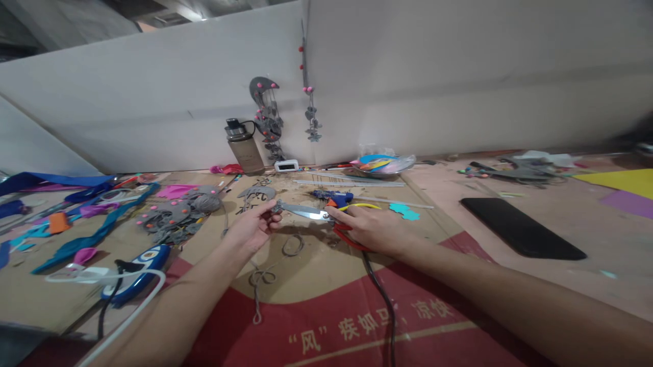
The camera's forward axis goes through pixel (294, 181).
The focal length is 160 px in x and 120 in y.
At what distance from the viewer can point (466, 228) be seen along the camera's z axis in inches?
12.51

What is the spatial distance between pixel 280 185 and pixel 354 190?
222 mm

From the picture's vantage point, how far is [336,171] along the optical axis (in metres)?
0.555

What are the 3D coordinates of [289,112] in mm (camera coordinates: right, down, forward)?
(-16, -273, 479)

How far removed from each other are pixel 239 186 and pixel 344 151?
0.387 m

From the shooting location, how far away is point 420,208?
37.0 centimetres

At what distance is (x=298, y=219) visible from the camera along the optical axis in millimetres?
375

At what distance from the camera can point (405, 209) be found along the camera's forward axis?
369mm

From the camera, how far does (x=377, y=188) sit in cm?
44.6

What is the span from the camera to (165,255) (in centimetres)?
33.0

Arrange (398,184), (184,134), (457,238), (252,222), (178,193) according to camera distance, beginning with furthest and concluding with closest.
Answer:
(184,134) → (178,193) → (398,184) → (457,238) → (252,222)

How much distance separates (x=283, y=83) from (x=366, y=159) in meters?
0.373

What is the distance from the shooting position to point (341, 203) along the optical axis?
38.8 cm

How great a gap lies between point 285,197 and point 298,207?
5.90 inches

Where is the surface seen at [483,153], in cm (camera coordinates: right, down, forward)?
(67.1, -13.3, 57.2)

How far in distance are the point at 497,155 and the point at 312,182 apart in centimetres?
64.6

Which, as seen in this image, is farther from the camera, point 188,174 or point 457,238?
point 188,174

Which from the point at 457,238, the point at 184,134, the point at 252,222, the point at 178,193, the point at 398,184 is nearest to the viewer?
the point at 252,222

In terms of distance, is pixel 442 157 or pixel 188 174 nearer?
pixel 442 157

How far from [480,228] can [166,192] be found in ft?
2.727

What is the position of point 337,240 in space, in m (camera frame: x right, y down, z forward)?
(0.082, 0.153, 0.314)

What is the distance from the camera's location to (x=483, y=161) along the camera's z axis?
1.690 feet

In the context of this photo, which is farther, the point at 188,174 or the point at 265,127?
the point at 188,174
